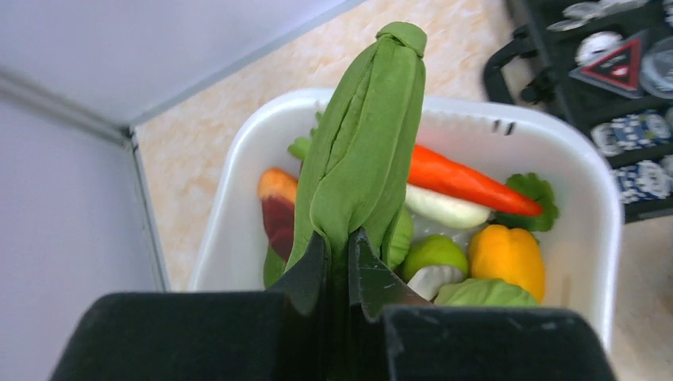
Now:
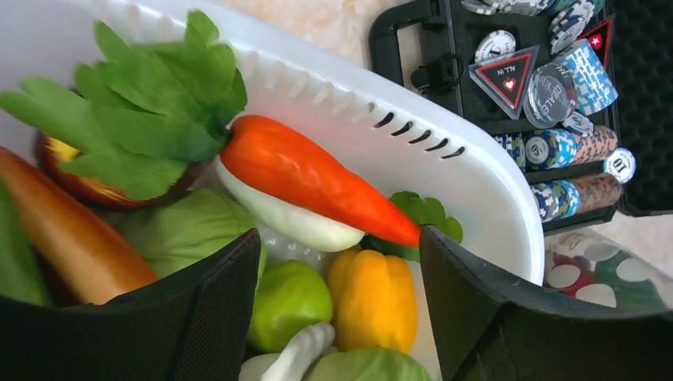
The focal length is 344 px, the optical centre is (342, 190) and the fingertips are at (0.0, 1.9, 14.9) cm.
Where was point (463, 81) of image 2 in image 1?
[564, 83]
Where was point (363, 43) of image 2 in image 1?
[480, 84]
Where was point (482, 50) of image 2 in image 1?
[582, 54]
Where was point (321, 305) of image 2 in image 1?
[453, 258]
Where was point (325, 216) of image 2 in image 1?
[446, 194]
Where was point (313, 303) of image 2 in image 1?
[446, 256]
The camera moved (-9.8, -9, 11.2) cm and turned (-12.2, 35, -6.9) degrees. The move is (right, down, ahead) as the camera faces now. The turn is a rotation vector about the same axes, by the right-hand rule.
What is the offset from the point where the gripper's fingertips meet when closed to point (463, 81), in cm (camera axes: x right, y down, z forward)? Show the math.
Same point in image 1: (564, 83)
Lens distortion: small
Corrected for the turn = (564, 83) rotated by (12.2, -35, 6.9) degrees = (349, 36)
Parallax in x = 349 − 463 = -114 px
Pixels from centre = 349 − 342 = 7 px
Depth = (focal length × move right − pixels from centre × move ahead) / parallax = (344 × (-9.8) − 7 × 11.2) / (-114) = (-3371.2 − 78.4) / (-114) = -3449.6 / (-114) = 30.3 cm
Right of the camera ≈ 10.8 cm
Down from the camera ≈ -9.7 cm
Offset = (right, down, depth) − fingertips = (10.8, -9.7, 30.3) − (0.0, 1.9, 14.9) = (10.8, -11.6, 15.4) cm
Between the fingers? no
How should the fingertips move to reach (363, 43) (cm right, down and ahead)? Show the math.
Same point in image 1: (480, 84)
Lens distortion: small
Corrected for the turn = (480, 84) rotated by (12.2, -35, 6.9) degrees = (280, 10)
Parallax in x = 280 − 363 = -83 px
Pixels from centre = 280 − 342 = -62 px
Depth = (focal length × move right − pixels from centre × move ahead) / parallax = (344 × (-9.8) − (-62) × 11.2) / (-83) = (-3371.2 − (-694.4)) / (-83) = -2676.8 / (-83) = 32.3 cm
Right of the camera ≈ 2.1 cm
Down from the camera ≈ -13.9 cm
Offset = (right, down, depth) − fingertips = (2.1, -13.9, 32.3) − (0.0, 1.9, 14.9) = (2.1, -15.8, 17.4) cm
Between the fingers? no
